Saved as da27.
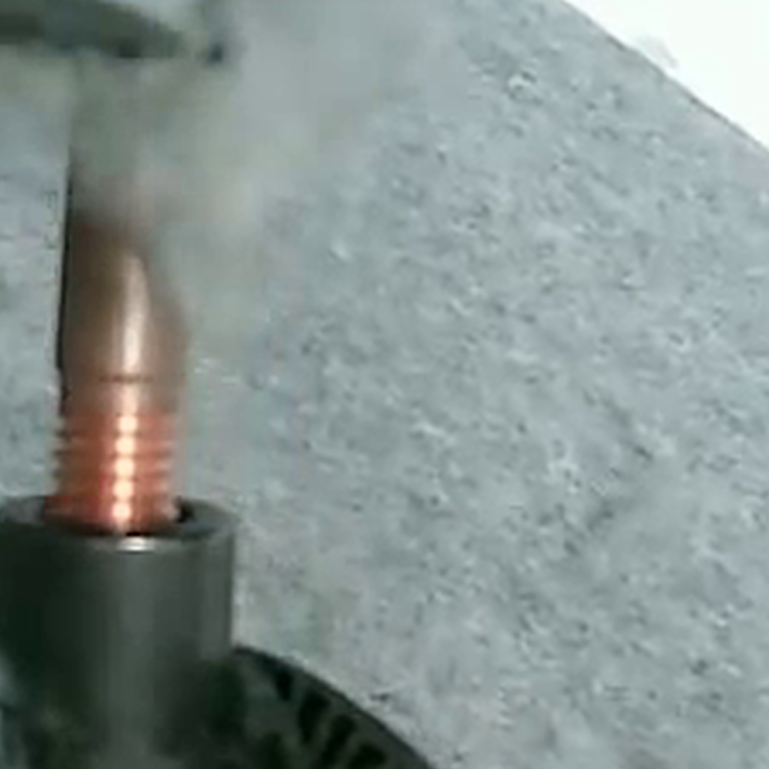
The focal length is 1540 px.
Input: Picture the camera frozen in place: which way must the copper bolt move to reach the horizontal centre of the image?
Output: right
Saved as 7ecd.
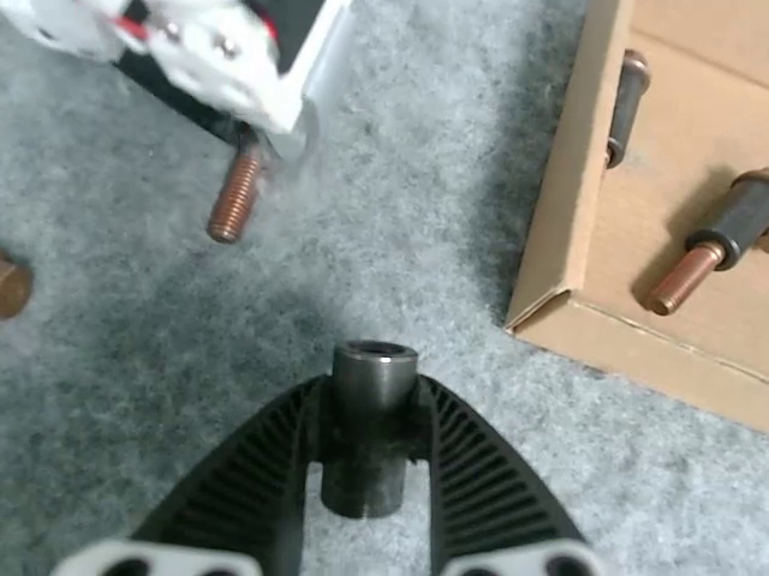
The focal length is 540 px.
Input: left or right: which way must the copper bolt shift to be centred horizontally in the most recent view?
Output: left
